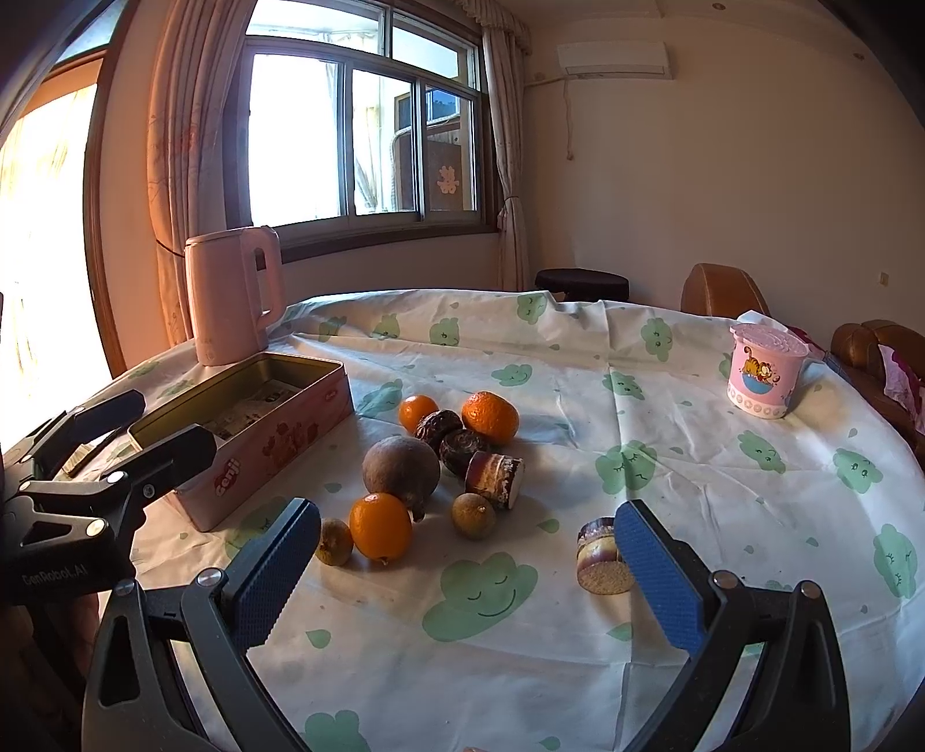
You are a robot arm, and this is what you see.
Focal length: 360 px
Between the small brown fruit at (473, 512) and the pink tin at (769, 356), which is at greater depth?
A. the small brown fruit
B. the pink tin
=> B
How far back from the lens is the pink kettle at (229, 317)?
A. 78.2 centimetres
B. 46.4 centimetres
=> B
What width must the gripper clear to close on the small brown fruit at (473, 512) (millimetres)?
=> 27 millimetres
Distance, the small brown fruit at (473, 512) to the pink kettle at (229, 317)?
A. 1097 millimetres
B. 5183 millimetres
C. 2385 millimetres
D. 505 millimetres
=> D
